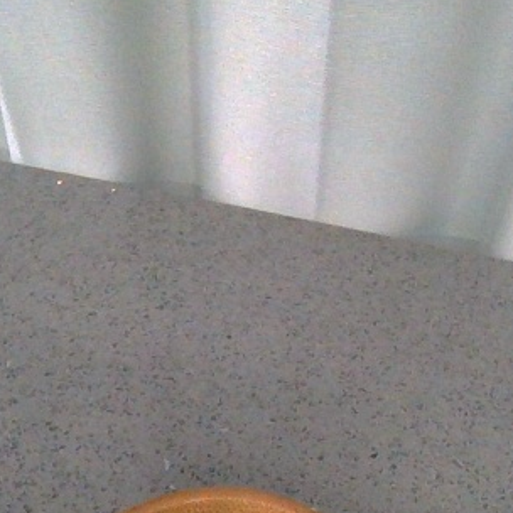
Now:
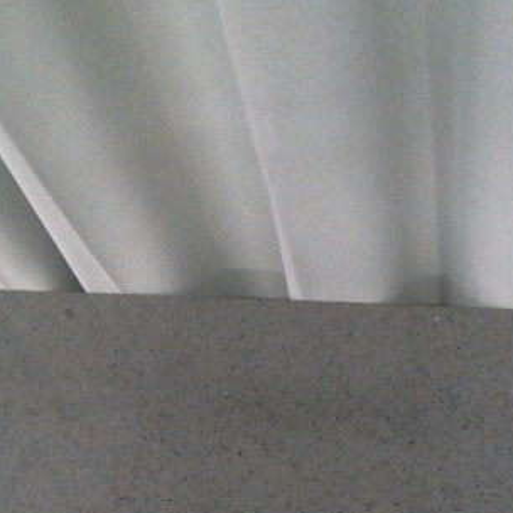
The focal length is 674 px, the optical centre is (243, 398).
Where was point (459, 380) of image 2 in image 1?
[170, 262]
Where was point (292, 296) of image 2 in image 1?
[13, 158]
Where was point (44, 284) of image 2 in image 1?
out of view
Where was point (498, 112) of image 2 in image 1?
out of view
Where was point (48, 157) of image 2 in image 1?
out of view
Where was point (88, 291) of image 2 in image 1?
out of view
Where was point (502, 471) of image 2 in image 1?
[186, 354]
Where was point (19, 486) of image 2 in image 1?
out of view
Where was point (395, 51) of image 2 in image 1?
out of view
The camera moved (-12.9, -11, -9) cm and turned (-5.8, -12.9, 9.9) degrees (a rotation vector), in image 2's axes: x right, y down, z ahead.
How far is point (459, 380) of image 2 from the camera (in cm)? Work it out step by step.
In image 1: (170, 262)
Lens distortion: small
Without the rotation = (170, 262) rotated by (5.8, 12.9, -9.9) degrees = (293, 192)
Disparity in y = 192 − 380 = -188 px
Pixels from centre = 192 − 398 = -206 px
Depth = (focal length × move down − pixels from centre × move ahead) / disparity = (674 × (-11) − (-206) × (-9)) / (-188) = (-7414 − 1854) / (-188) = -9268 / (-188) = 49.3 cm
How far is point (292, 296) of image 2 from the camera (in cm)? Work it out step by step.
In image 1: (13, 158)
Lens distortion: small
Without the rotation = (13, 158) rotated by (5.8, 12.9, -9.9) degrees = (125, 125)
Disparity in y = 125 − 296 = -171 px
Pixels from centre = 125 − 398 = -273 px
Depth = (focal length × move down − pixels from centre × move ahead) / disparity = (674 × (-11) − (-273) × (-9)) / (-171) = (-7414 − 2457) / (-171) = -9871 / (-171) = 57.7 cm
